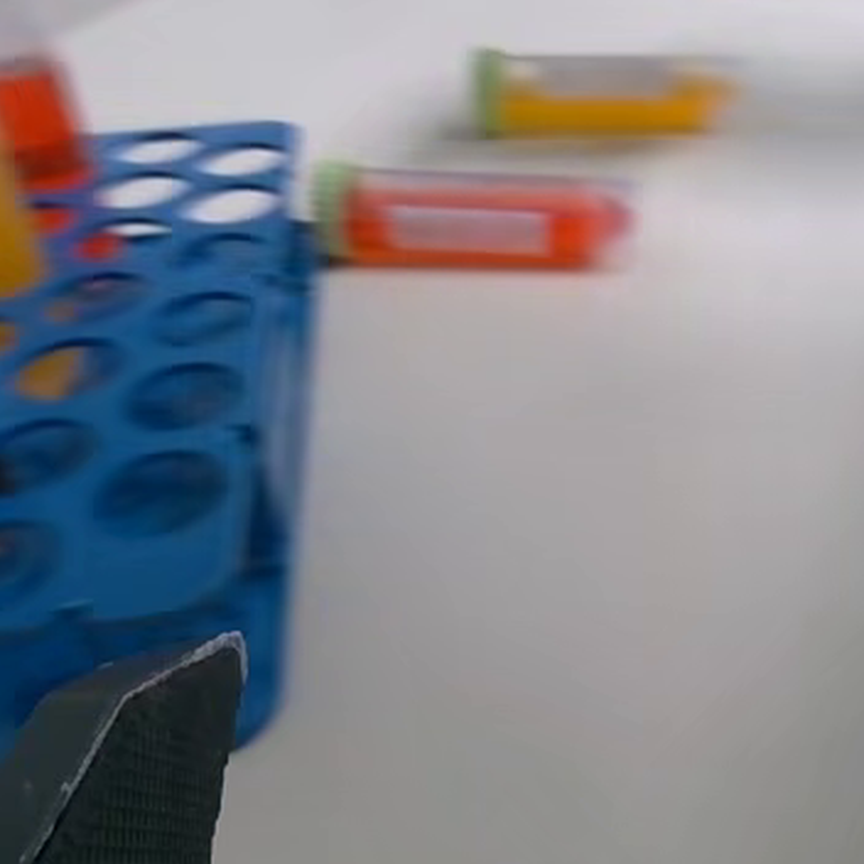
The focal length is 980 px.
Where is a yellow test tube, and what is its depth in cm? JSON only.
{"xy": [526, 94], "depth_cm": 43.2}
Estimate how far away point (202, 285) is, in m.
0.268
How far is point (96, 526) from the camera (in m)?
0.202
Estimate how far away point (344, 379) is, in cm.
31.1
